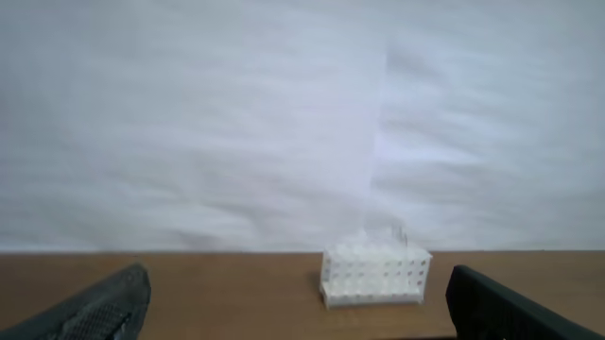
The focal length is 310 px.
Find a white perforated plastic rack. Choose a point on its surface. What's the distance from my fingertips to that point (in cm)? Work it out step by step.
Where the fingertips would meet: pixel (296, 284), depth ≈ 9.6 cm
White perforated plastic rack: pixel (374, 267), depth ≈ 51.0 cm
Ahead = object depth − fingertip depth = 51.0 − 9.6 = 41.4 cm
Right of the fingertips ≈ 13.2 cm
Down from the fingertips ≈ 12.6 cm
Straight-line distance = √(ahead² + right² + down²) = √(41.4² + 13.2² + 12.6²) = 45.2 cm
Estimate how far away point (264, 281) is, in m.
0.566
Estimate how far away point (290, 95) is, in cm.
60.7
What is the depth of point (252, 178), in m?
0.635
